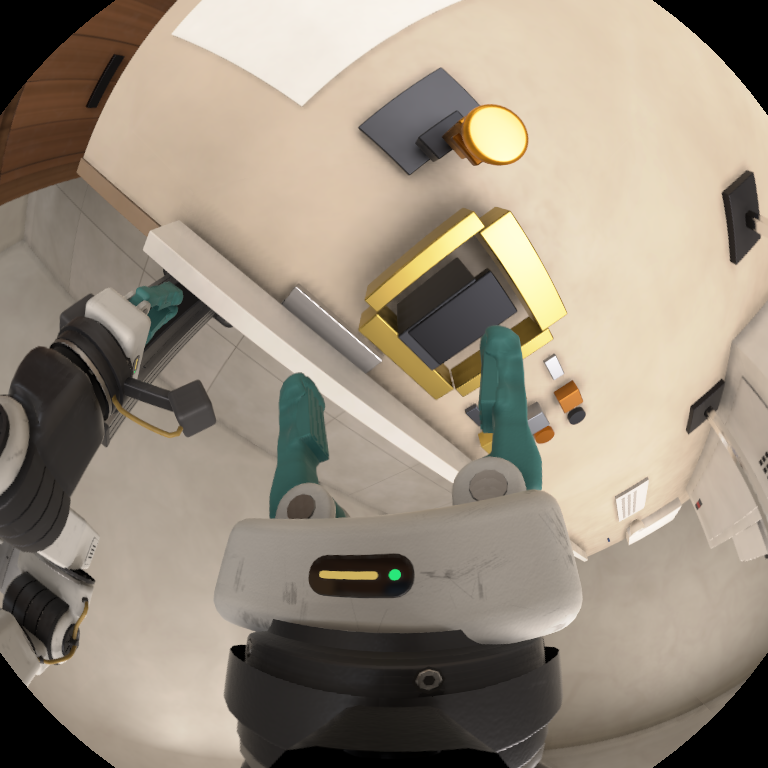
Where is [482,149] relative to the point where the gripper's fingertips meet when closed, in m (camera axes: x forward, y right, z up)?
(0.000, 0.055, 0.136)

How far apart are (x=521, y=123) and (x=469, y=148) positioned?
4.1 centimetres

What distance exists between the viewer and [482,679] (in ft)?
0.068

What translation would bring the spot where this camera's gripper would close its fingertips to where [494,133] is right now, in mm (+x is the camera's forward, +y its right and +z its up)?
(-9, 62, 145)

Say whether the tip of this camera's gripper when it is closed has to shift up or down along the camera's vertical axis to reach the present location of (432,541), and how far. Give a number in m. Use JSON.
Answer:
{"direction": "down", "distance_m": 0.033}

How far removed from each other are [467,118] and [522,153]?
4.1 cm

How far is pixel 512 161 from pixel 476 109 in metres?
0.041

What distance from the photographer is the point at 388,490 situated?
2.187 m

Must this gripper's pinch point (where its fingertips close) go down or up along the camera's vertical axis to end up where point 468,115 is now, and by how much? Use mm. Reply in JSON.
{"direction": "up", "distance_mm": 155}

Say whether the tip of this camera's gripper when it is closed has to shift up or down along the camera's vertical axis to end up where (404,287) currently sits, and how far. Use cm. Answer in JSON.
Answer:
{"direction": "up", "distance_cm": 8.8}

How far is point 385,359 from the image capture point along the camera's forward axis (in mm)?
417

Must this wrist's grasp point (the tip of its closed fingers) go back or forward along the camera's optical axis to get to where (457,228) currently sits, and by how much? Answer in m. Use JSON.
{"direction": "forward", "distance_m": 0.102}

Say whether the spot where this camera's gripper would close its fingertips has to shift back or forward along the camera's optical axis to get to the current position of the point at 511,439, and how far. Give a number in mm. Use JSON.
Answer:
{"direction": "back", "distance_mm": 53}

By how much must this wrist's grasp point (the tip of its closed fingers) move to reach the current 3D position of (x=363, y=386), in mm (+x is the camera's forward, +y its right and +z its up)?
(262, -33, -10)

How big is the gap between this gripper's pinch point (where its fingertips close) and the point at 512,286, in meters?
0.233

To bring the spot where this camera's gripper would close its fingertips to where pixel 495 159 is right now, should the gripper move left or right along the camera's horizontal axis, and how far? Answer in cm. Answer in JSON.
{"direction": "right", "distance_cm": 6.3}

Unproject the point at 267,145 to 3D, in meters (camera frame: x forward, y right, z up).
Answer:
(0.223, -0.134, 0.274)

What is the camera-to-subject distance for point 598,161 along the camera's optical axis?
202mm

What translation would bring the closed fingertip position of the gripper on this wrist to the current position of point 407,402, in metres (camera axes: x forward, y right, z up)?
(0.349, 0.034, -0.038)

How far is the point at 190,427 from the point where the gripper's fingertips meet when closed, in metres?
0.124
